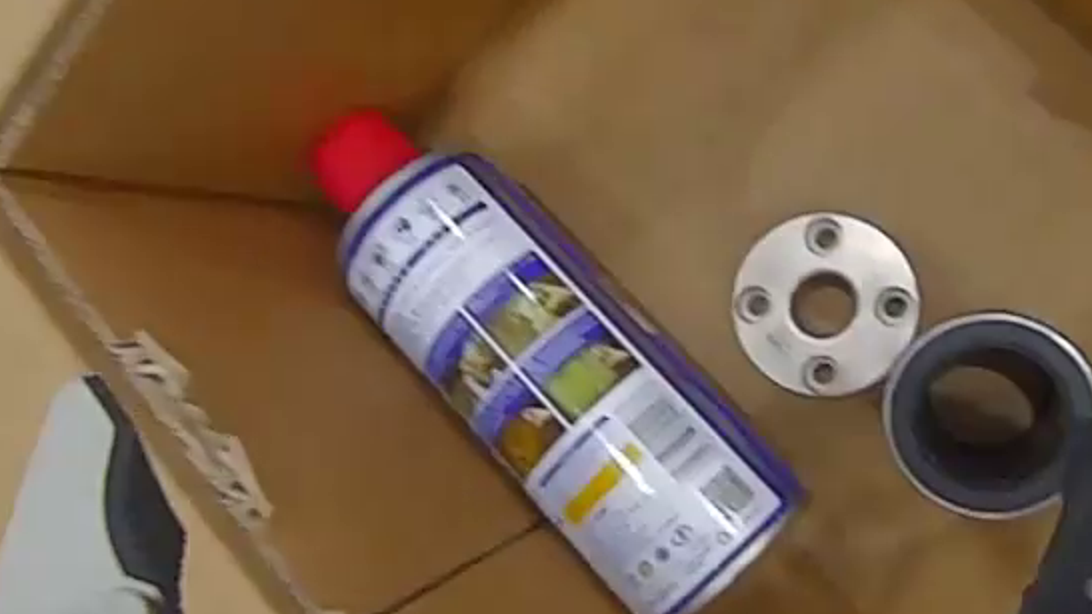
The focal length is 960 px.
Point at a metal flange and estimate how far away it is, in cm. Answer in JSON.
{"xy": [825, 305], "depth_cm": 30.3}
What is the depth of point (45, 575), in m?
0.095
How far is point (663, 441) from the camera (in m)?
0.275
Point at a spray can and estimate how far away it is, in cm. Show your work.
Position in the image: (555, 383)
Edge pixels: (464, 421), (607, 287)
Size in pixels = √((607 - 464)² + (421 - 287)²) = 196 px
Real size ≈ 6.0 cm
Distance = focal length · real size / size in pixels = 960 · 6.0 / 196 = 29.4 cm
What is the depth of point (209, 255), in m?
0.283
